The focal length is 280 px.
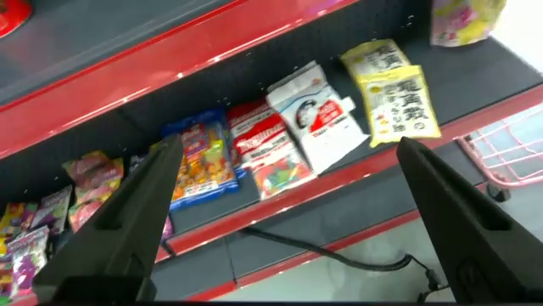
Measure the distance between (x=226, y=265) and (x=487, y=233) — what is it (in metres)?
0.96

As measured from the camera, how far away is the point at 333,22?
635 millimetres

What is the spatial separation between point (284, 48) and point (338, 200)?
1.771 feet

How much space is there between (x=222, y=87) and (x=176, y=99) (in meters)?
0.12

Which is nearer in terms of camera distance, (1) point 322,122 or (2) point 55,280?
(2) point 55,280

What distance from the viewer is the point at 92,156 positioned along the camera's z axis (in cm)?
74.3

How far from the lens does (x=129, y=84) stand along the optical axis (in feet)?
0.84

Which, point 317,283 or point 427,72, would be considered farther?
point 317,283

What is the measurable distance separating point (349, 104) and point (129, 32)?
48.2 cm

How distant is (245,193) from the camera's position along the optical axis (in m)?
0.61

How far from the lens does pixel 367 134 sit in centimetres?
59.5

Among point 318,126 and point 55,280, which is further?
point 318,126

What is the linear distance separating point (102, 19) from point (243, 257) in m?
0.83

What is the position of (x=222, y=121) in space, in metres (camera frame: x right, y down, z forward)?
(-0.121, -0.095, 0.695)

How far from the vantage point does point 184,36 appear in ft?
0.79

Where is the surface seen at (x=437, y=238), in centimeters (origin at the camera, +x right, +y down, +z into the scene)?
(5.8, 2.7, 9.7)

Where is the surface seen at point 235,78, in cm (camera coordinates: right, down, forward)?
(-8.7, -19.6, 67.8)

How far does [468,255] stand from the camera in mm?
80

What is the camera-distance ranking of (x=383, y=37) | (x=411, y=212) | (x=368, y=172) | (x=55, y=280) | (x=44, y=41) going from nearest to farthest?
(x=55, y=280), (x=44, y=41), (x=368, y=172), (x=383, y=37), (x=411, y=212)

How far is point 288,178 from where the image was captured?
1.937 feet

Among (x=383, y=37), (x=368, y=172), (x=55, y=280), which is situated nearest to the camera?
(x=55, y=280)

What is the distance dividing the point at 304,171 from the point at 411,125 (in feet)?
0.78

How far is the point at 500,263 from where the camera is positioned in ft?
0.23
